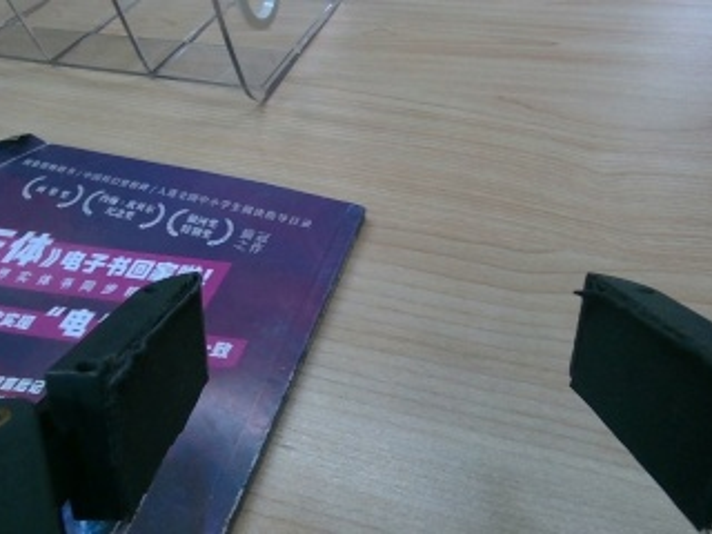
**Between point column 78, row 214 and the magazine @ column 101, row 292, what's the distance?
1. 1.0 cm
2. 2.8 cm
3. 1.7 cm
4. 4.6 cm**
4.

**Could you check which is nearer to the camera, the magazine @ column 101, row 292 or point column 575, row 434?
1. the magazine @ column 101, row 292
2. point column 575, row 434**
2.

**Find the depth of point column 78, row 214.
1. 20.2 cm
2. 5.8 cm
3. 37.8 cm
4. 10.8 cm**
1.

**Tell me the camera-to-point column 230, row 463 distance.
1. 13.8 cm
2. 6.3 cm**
1.

